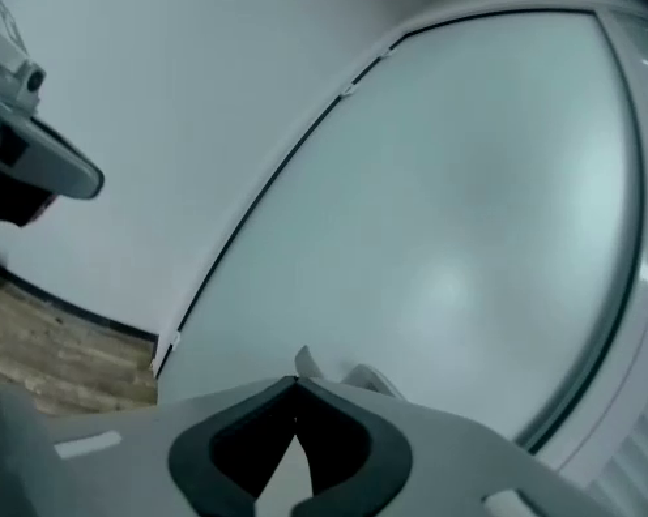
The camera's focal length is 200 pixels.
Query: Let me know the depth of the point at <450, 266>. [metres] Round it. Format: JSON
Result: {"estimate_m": 0.18}
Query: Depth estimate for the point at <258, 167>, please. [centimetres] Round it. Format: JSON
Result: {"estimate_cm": 70}
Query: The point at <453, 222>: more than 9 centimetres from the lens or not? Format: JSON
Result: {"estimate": true}
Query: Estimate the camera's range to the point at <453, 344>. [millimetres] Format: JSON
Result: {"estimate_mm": 148}
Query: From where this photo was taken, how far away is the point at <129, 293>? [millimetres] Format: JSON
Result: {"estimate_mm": 682}
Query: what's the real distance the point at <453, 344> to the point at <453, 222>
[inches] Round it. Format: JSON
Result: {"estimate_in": 5}
